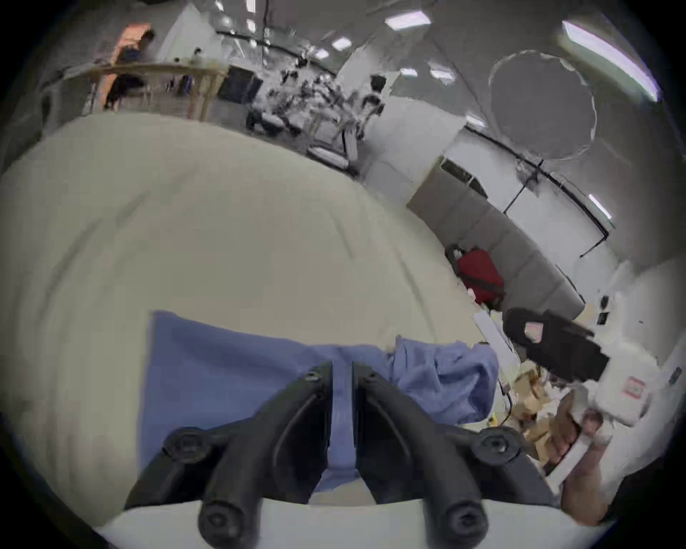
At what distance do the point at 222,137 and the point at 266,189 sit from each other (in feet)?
1.439

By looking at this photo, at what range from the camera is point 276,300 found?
23.5 centimetres

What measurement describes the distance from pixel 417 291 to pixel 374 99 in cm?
236.3

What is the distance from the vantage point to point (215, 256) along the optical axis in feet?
0.732

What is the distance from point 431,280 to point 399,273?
0.150 meters

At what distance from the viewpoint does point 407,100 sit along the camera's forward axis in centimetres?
241.7

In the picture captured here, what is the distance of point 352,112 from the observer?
1766 mm

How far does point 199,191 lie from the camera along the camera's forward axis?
284 mm

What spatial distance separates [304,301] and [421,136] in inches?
123.52

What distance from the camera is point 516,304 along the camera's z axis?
62.9cm

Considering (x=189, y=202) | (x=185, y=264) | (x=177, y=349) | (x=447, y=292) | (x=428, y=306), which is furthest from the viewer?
(x=447, y=292)

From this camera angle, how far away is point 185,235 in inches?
8.41

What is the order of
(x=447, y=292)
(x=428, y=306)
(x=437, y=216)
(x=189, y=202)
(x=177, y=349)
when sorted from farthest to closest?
1. (x=437, y=216)
2. (x=447, y=292)
3. (x=428, y=306)
4. (x=189, y=202)
5. (x=177, y=349)

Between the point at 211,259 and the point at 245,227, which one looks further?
the point at 245,227

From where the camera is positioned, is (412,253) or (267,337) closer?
(267,337)

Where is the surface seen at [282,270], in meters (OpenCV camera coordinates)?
(-0.085, -0.007, 0.276)

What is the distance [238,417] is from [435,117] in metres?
3.419

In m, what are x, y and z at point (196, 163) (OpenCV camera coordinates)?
(-0.340, -0.258, 0.342)

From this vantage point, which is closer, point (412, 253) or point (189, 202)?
point (189, 202)

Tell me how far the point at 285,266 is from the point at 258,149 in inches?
24.18

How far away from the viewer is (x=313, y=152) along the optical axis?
6.953 ft

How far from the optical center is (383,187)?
2.902 m

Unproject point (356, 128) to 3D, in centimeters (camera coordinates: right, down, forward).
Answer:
(15.1, -177.0, 203.9)
